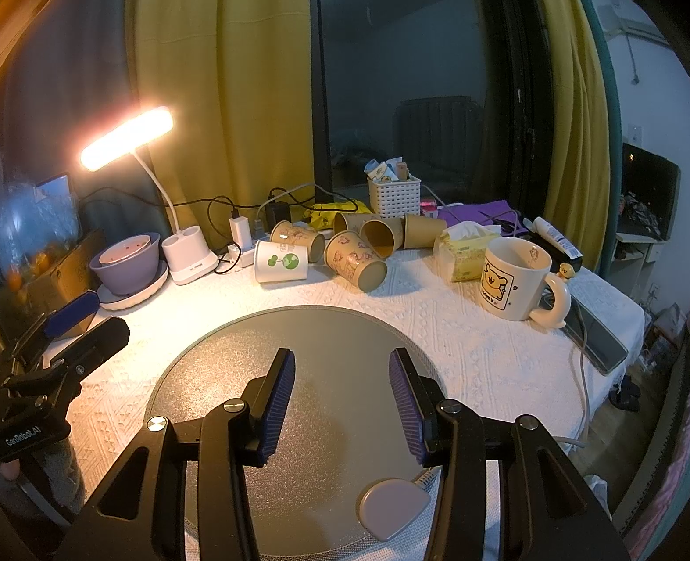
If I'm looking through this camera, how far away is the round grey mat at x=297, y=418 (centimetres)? Approx. 22.1 centimetres.
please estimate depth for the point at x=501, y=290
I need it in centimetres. Approx. 30.1 centimetres.
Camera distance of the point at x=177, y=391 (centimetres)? Approx. 24.0 centimetres.
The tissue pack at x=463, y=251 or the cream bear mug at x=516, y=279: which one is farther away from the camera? The tissue pack.
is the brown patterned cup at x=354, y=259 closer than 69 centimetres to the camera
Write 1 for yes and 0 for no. 1
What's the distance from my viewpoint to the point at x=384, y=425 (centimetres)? Approx. 21.1 centimetres.
